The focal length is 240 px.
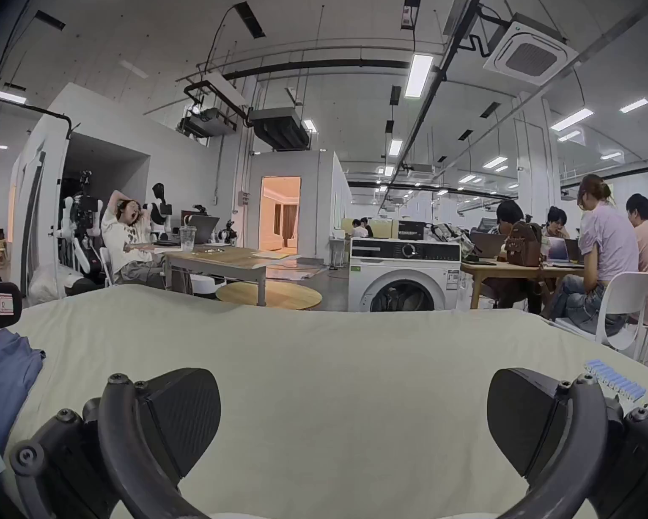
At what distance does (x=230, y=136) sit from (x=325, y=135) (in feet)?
11.71

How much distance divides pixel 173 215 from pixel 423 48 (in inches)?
231.61

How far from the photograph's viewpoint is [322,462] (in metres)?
0.24

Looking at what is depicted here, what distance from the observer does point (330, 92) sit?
234.96 inches

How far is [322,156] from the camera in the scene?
603.5cm

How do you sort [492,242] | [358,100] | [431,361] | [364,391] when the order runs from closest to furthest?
[364,391], [431,361], [492,242], [358,100]

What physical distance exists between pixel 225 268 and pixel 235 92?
4.13 meters

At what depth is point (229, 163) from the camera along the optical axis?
5633 mm

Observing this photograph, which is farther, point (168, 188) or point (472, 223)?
point (472, 223)

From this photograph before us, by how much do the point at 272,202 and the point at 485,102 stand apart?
23.476 feet

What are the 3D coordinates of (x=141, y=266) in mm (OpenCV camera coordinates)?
(-1324, 60, 1433)

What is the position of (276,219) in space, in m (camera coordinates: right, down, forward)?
(-1.379, -1.125, 6.800)

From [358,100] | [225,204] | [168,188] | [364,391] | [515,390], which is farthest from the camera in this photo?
[358,100]

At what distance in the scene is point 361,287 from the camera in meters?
1.21

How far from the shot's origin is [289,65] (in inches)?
123.91

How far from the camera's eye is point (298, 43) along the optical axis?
10.804ft

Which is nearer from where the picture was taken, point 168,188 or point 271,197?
point 168,188

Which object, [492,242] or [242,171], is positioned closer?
[492,242]

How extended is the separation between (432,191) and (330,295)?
577.5 cm

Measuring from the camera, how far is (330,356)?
21.80 inches

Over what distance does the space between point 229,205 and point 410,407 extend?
6.12 metres

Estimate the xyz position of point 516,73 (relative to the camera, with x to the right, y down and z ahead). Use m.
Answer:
(2.511, -2.555, 1.851)

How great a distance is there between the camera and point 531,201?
14.449 ft
